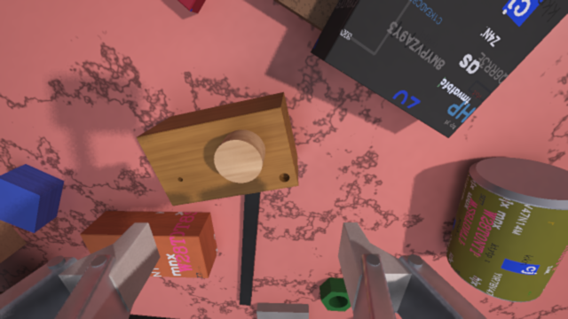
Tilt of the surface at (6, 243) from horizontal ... 90°
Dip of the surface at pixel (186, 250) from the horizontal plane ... 0°
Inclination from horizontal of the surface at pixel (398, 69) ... 11°
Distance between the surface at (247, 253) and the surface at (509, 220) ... 25.0 cm
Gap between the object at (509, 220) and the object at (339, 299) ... 11.6 cm
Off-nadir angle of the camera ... 27°
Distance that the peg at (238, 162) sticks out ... 1.9 cm
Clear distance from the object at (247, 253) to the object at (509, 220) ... 18.7 cm
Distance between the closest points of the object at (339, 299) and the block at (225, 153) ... 18.2 cm
